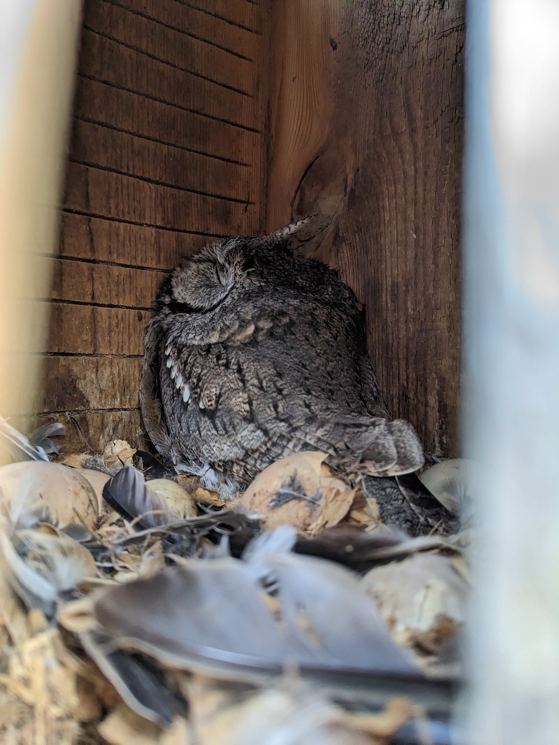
Q1. Looking at this photo, what's the depth of the eastern screech-owl @ 263,369? A rough figure will do.
A1. 35 centimeters, roughly.

